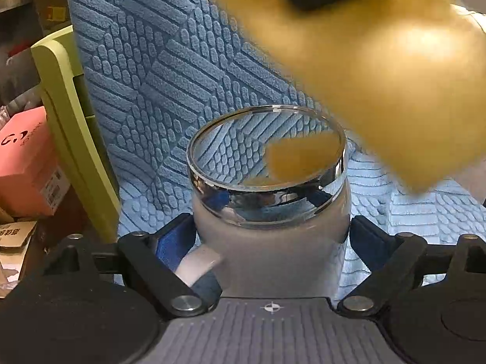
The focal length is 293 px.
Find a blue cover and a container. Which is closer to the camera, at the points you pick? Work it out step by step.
Blue cover: pixel (150, 24), depth ~ 22.4 cm
Container: pixel (271, 238), depth ~ 10.6 cm
Depths: 10.6 < 22.4
Closer to the camera: container
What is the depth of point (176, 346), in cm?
4.6
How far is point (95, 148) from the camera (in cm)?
38.7
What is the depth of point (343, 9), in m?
0.109
